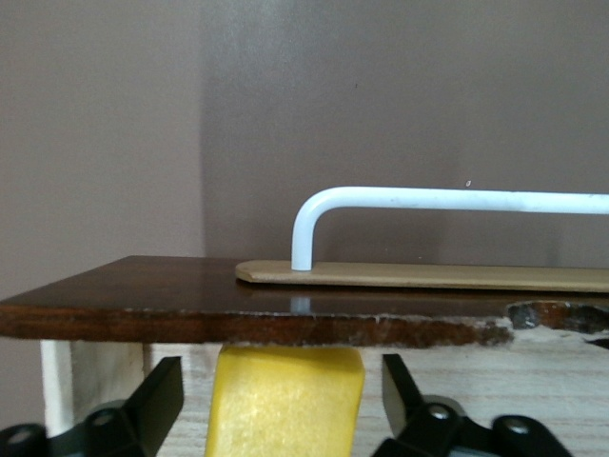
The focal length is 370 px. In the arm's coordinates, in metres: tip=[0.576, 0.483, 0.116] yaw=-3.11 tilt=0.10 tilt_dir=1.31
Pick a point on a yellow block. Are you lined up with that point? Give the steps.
Yellow block: pixel (286, 400)
Going straight down, the gripper lands at: (282, 364)
Gap right in the picture: about 0.006 m
Gap up in the picture: about 0.017 m, after correcting for the viewing angle (in raw pixels, the point is below the landing spot)
Picture right, in the arm's axes = (cos(yaw), sin(yaw)) = (cos(-3.11), sin(-3.11)) = (-1.000, -0.032)
Picture up, in the arm's axes = (-sin(yaw), cos(yaw)) = (0.032, -1.000)
Move = gap right * picture right + gap up * picture up = 0.006 * (-1.000, -0.032) + 0.017 * (0.032, -1.000) = (-0.005, -0.017) m
New position = tip + move = (0.576, 0.483) + (-0.005, -0.017) = (0.571, 0.466) m
Distance to move = sqrt((-0.005)^2 + (-0.017)^2) = 0.018 m
Lined up (within 0.02 m)? 0.018 < 0.02, so yes
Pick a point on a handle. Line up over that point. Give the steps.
Handle: pixel (448, 199)
Going straight down, the gripper lands at: (282, 364)
Gap right in the picture: about 0.060 m
Gap up in the picture: about 0.076 m
Picture right, in the arm's axes = (cos(yaw), sin(yaw)) = (cos(-3.11), sin(-3.11)) = (-1.000, -0.032)
Picture up, in the arm's axes = (-sin(yaw), cos(yaw)) = (0.032, -1.000)
Move = gap right * picture right + gap up * picture up = 0.060 * (-1.000, -0.032) + 0.076 * (0.032, -1.000) = (-0.058, -0.078) m
New position = tip + move = (0.576, 0.483) + (-0.058, -0.078) = (0.518, 0.405) m
Distance to move = sqrt((-0.058)^2 + (-0.078)^2) = 0.097 m
Already lined up (within 0.02 m)? 0.097 >= 0.02, so no
